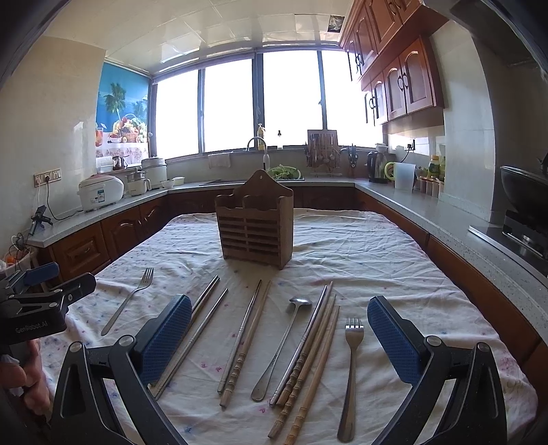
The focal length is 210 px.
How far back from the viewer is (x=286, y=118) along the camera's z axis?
1.89m

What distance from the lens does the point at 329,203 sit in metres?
1.41

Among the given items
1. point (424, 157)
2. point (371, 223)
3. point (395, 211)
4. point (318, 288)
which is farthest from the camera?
point (424, 157)

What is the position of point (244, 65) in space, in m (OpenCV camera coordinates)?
(-0.375, -1.850, 1.725)

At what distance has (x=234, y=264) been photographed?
42.6cm

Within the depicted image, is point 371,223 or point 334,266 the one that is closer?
point 334,266

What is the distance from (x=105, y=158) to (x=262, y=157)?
1.48 m

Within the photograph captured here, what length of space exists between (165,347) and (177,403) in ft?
0.47

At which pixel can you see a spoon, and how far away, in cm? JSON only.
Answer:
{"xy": [281, 346], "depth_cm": 22.3}

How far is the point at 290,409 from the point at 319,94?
7.570ft

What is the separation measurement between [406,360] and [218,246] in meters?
0.50

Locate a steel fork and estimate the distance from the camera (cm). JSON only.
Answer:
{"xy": [127, 301], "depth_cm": 28.7}

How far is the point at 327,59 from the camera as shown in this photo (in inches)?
63.42

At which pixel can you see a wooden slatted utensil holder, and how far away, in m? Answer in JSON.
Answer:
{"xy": [255, 226], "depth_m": 0.394}

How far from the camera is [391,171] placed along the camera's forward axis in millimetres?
1050

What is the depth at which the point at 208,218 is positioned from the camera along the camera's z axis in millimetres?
744

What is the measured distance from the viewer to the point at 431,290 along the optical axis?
0.928 feet

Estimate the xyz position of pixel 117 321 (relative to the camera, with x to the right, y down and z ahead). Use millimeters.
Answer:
(-250, 135, 237)

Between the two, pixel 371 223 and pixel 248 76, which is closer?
pixel 371 223

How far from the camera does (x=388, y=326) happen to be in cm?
8.1
